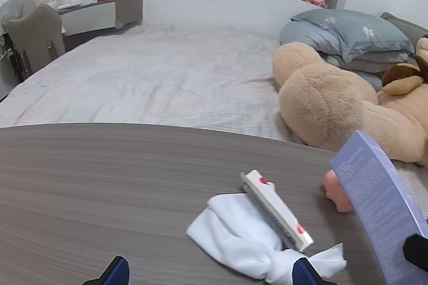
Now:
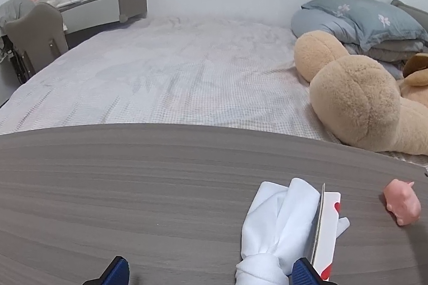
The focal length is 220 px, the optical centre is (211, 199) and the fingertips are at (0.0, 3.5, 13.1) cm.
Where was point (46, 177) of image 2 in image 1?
[39, 163]
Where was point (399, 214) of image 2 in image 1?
[337, 201]
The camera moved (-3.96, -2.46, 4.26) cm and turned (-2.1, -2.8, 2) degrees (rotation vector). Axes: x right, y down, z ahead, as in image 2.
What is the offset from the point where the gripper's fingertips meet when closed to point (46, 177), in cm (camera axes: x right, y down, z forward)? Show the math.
In image 1: (39, 163)
Lens distortion: too large to triangulate
Estimated depth: about 17.6 cm
Right of the camera: about -16.7 cm
Down from the camera: about -2.2 cm
From the fingertips = (right, down, depth) - fingertips = (-16.7, -2.2, 17.6) - (0.0, 3.5, 13.1) = (-16.7, -5.7, 4.5) cm
Between the fingers? no
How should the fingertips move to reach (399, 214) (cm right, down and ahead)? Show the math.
In image 1: (337, 201)
Lens distortion: too large to triangulate
Estimated depth: about 15.4 cm
Right of the camera: about 18.2 cm
Down from the camera: about 1.5 cm
From the fingertips = (right, down, depth) - fingertips = (18.2, 1.5, 15.4) - (0.0, 3.5, 13.1) = (18.2, -2.0, 2.3) cm
Between the fingers? no
